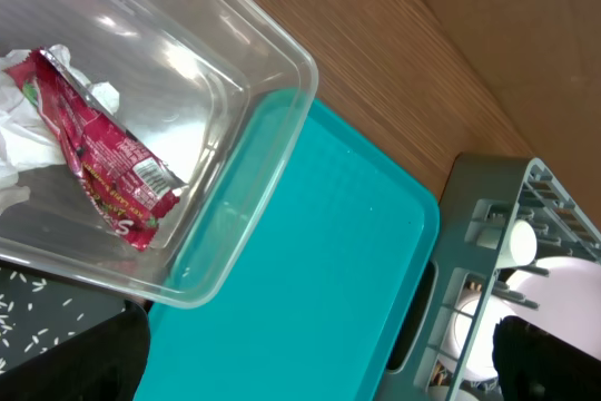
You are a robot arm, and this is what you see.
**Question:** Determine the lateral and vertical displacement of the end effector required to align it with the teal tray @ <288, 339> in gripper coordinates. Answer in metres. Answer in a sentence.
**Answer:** Move the gripper 0.04 metres to the left and 0.23 metres down.

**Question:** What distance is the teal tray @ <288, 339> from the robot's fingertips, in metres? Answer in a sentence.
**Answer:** Right now, the teal tray @ <288, 339> is 0.31 metres from the gripper tips.

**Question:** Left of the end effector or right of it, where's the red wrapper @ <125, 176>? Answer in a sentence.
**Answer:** To grasp the red wrapper @ <125, 176>, the jaws have to slide left.

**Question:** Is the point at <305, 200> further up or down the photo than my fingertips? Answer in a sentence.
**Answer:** The point at <305, 200> is further up in the photo.

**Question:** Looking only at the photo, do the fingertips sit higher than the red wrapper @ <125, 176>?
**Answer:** No.

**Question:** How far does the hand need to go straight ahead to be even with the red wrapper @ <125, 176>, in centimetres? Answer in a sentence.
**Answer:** The remaining forward travel before the fingers are even with the red wrapper @ <125, 176> is 17 centimetres.

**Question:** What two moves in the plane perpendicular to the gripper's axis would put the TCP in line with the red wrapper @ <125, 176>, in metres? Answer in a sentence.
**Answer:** It's 0.14 metres to the left and 0.03 metres down in the gripper's frame.

